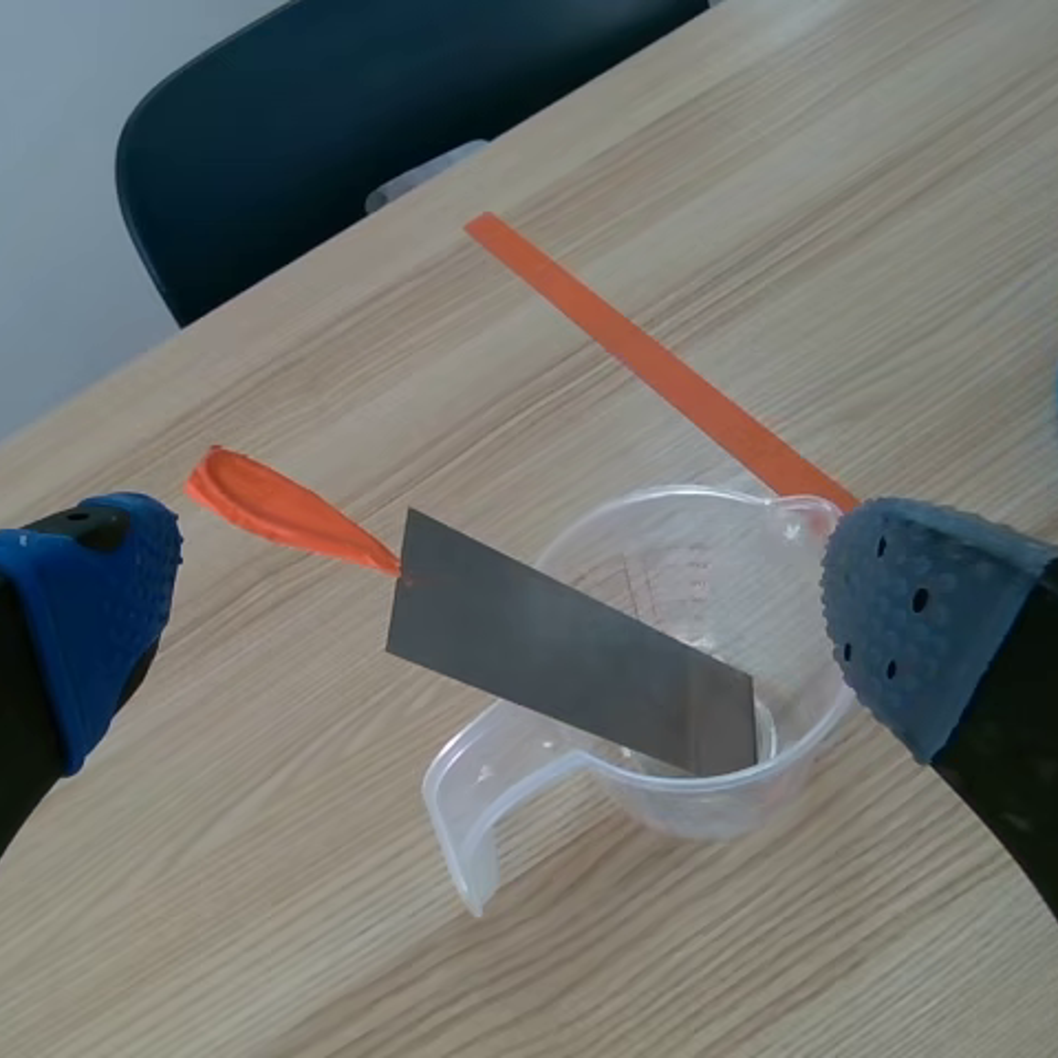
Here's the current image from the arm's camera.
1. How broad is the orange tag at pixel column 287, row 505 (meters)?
0.016 m.
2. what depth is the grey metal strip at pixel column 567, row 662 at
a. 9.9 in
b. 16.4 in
a. 9.9 in
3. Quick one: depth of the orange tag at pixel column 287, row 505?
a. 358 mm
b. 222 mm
b. 222 mm
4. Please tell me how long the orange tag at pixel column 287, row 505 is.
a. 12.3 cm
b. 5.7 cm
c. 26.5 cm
b. 5.7 cm
